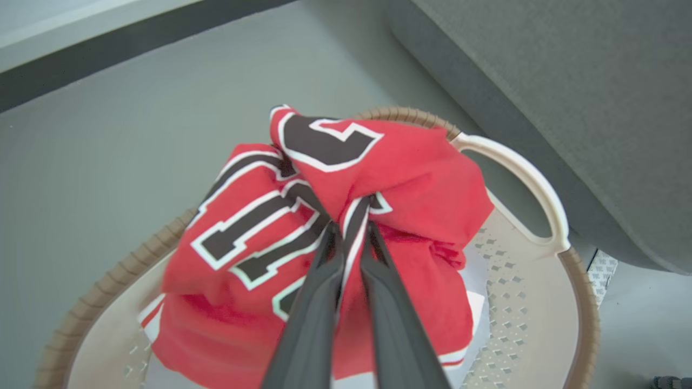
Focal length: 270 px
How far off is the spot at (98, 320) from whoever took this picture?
13.5 centimeters
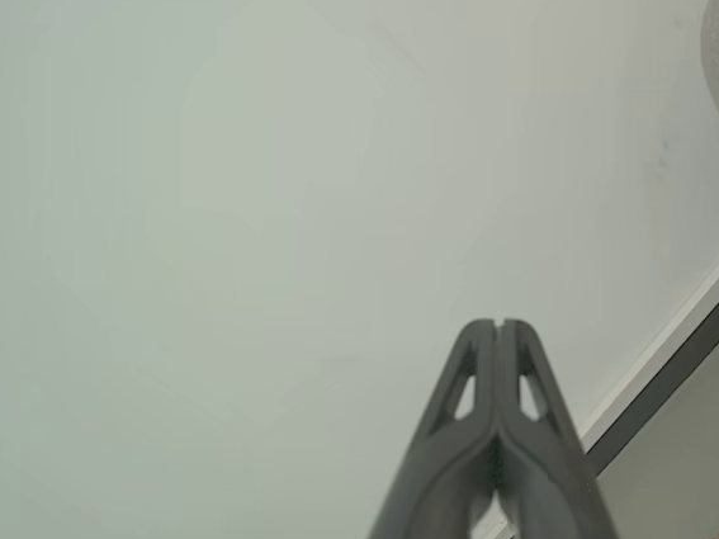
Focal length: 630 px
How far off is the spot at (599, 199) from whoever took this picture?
58.5 centimeters
